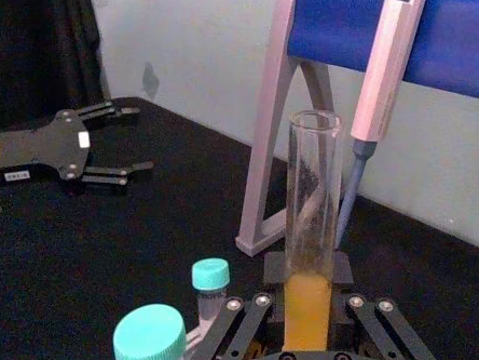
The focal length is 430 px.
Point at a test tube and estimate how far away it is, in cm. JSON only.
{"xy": [314, 168], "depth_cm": 12.0}
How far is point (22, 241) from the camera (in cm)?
45.7
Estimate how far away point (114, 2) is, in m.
0.856
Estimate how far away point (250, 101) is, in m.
0.656
